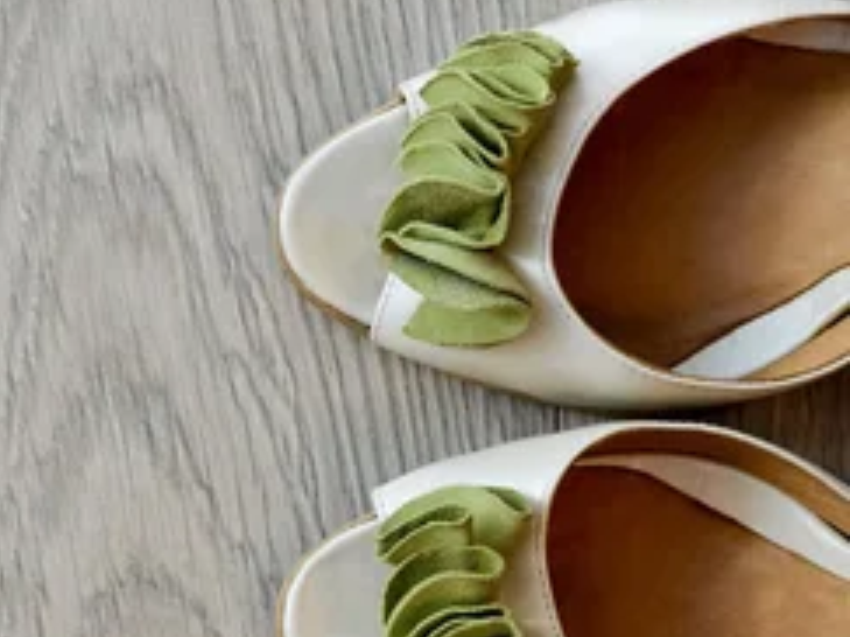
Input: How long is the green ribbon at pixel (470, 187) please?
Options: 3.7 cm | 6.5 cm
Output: 6.5 cm
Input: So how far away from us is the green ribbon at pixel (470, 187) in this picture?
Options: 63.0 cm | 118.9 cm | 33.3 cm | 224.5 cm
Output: 63.0 cm
